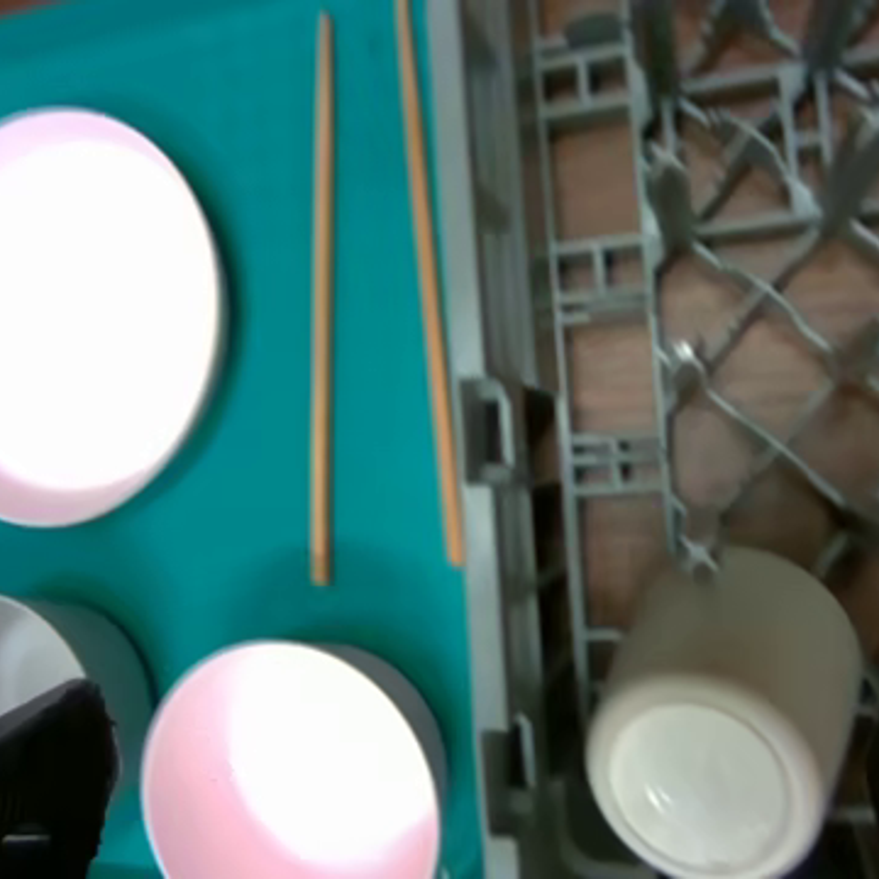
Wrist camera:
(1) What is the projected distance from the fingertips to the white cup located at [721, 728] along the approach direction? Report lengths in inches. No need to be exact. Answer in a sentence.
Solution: The forward offset of the white cup located at [721, 728] from the gripper's fingertips along the gripper's axis is 3 inches.
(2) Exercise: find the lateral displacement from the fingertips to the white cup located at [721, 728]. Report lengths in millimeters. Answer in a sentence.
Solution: Taken left-right from the claw, the white cup located at [721, 728] is located 53 millimeters to the right.
